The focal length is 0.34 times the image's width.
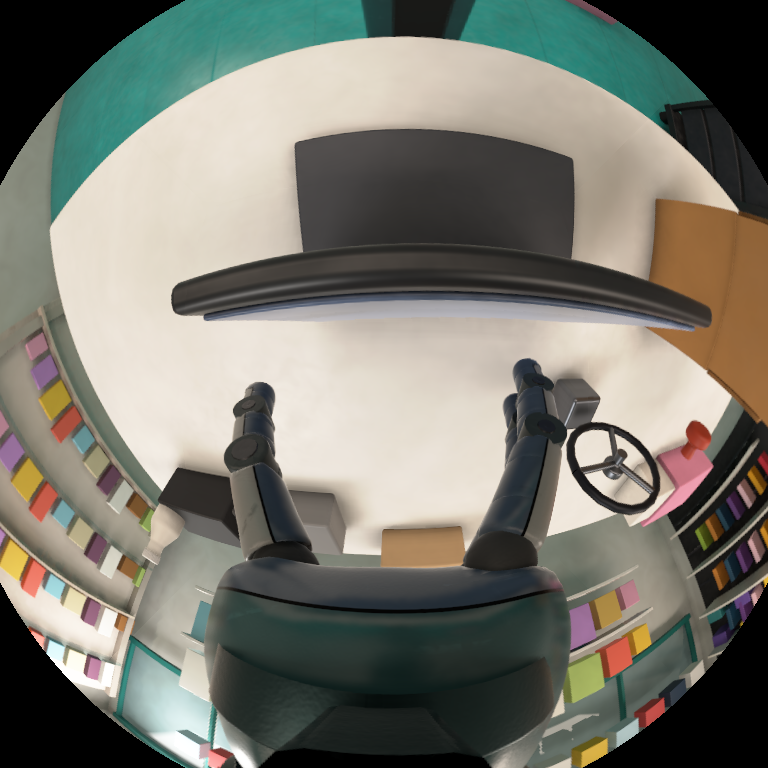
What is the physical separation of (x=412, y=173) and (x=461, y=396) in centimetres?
24.3

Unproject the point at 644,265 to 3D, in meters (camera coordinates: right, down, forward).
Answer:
(0.333, -0.151, 0.187)

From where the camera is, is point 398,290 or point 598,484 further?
point 598,484

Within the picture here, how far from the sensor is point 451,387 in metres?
0.296

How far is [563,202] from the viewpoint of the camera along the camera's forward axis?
0.160m

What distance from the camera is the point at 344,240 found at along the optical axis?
0.198 meters

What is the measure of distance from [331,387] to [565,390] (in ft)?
0.930

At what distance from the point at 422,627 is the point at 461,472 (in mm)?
390

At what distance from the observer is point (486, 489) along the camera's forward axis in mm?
408

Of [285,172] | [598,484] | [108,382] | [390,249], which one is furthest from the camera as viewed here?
[598,484]

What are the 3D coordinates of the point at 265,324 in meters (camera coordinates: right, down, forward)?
(-0.130, -0.065, 0.260)

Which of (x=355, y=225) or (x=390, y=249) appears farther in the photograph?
(x=355, y=225)

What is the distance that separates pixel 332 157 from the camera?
15.6 centimetres

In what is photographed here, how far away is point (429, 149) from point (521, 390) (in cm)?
20.4

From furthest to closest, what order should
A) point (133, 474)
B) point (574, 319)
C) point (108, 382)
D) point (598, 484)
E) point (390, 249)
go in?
1. point (133, 474)
2. point (598, 484)
3. point (108, 382)
4. point (574, 319)
5. point (390, 249)

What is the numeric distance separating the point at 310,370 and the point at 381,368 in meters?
0.081

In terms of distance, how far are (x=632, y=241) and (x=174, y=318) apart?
1.906 feet

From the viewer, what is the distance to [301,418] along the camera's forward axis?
0.330 meters

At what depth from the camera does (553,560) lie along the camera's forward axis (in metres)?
1.721

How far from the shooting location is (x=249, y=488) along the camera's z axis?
2.48 inches

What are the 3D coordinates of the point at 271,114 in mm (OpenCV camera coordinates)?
(-108, -259, 135)

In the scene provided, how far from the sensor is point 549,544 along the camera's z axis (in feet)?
6.159

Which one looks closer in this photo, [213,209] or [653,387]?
[213,209]
